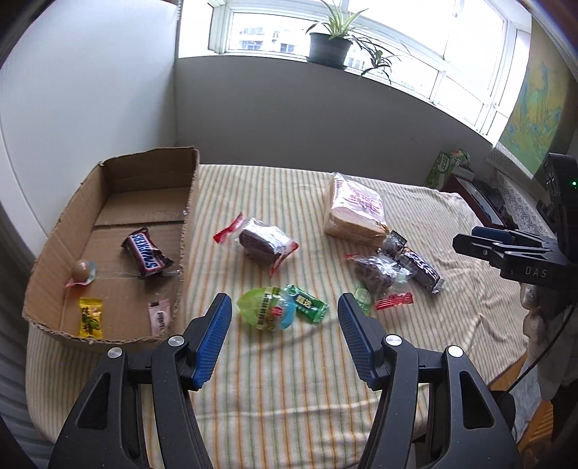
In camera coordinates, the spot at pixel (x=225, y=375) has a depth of 150 mm.
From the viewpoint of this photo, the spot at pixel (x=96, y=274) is 178 mm away.
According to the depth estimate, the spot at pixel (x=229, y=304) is 112 mm from the camera.
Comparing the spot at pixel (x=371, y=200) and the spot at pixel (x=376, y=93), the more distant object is the spot at pixel (x=376, y=93).
